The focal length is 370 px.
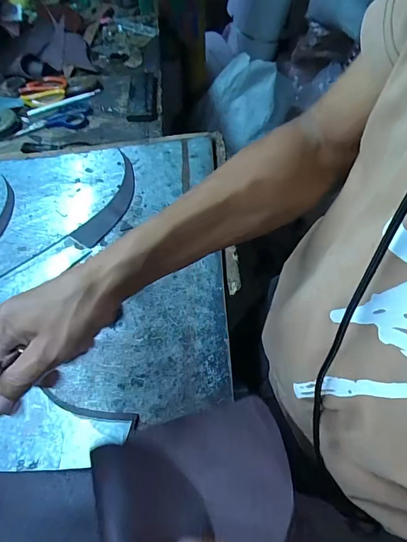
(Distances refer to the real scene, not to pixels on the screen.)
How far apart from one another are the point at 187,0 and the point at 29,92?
63.9cm

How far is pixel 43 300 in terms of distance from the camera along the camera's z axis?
272 mm

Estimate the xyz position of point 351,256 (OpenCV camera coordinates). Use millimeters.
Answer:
(105, -10, 265)

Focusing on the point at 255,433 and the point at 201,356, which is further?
the point at 201,356

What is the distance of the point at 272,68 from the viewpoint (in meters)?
1.187

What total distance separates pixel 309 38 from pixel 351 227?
181.8 centimetres

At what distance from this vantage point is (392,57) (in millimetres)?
236

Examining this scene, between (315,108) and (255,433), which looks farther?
(255,433)

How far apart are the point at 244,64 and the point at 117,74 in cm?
50.3

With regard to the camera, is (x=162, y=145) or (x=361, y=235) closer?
(x=361, y=235)

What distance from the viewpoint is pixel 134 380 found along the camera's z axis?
45.5 cm

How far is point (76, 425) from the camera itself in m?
0.425

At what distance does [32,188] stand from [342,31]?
62.65 inches

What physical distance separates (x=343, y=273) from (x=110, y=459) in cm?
25.3

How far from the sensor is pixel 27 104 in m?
0.765

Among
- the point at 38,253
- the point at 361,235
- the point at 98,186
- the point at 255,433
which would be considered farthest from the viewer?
the point at 98,186

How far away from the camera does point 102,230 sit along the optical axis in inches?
22.72

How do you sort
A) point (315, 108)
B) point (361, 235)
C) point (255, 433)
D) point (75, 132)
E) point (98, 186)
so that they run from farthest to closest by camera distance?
point (75, 132) → point (98, 186) → point (255, 433) → point (315, 108) → point (361, 235)

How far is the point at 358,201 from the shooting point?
286mm

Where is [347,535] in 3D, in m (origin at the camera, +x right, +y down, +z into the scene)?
(0.181, 0.333, 0.471)

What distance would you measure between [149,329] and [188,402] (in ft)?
0.349

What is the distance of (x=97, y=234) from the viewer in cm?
57.3

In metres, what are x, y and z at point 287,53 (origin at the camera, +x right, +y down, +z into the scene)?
(0.438, -1.141, 1.955)
